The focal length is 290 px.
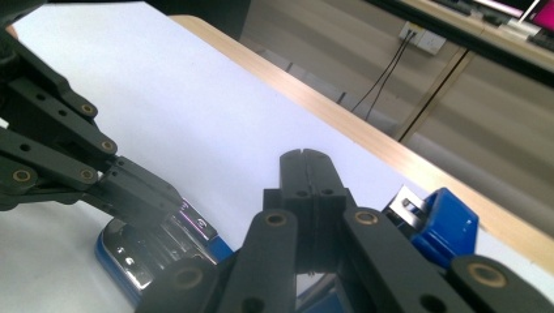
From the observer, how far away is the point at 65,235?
6.43 inches

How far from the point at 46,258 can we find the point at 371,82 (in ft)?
4.597

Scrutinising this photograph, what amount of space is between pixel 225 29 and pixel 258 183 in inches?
42.91

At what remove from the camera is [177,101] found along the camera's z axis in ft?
0.944

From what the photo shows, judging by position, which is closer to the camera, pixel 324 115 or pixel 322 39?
pixel 324 115

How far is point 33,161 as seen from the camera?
4.23 inches

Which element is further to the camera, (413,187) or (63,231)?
(413,187)

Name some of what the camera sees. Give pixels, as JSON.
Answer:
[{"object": "stapler", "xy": [444, 224]}]

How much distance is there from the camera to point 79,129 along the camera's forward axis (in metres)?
0.133

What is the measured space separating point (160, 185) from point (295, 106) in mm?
232

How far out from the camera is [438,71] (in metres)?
1.204

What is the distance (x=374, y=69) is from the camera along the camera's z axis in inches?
52.14

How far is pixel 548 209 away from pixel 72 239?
1692mm

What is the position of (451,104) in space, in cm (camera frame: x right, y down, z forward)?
(76.8, -22.5, 124.0)

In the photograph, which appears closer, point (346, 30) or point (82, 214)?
point (82, 214)

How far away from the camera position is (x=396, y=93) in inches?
52.36

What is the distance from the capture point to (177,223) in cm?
16.4

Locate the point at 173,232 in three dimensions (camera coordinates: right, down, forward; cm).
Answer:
(-5.7, 4.3, 15.8)
